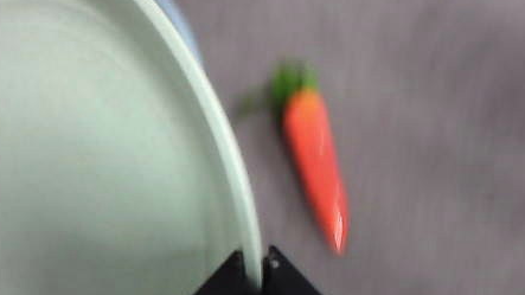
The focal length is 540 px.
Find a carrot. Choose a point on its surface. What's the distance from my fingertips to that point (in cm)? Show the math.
Where the fingertips would meet: pixel (256, 264), depth ≈ 13.3 cm
Carrot: pixel (296, 96), depth ≈ 49.3 cm
Ahead = object depth - fingertip depth = 49.3 - 13.3 = 36.0 cm
Right of the fingertips ≈ 3.7 cm
Down from the fingertips ≈ -8.1 cm
Total distance = √(ahead² + right² + down²) = √(36.0² + 3.7² + (-8.1)²) = 37.1 cm
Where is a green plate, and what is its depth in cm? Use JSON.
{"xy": [62, 190], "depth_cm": 16.3}
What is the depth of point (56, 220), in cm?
16.5
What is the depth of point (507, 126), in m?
0.503
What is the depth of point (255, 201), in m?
0.469
